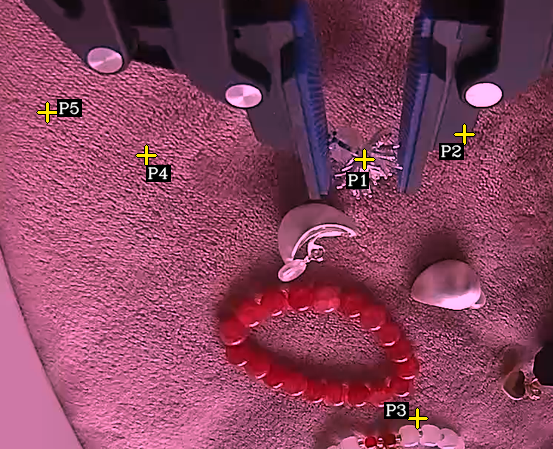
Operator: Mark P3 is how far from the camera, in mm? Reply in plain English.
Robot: 183 millimetres, roughly.
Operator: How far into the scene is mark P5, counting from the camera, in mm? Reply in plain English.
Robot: Depth: 125 millimetres.
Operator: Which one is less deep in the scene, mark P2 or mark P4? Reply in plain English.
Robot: Should be mark P2.
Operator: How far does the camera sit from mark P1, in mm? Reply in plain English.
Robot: 126 millimetres.
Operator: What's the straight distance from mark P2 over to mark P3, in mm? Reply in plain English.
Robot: About 141 millimetres, straight-line.
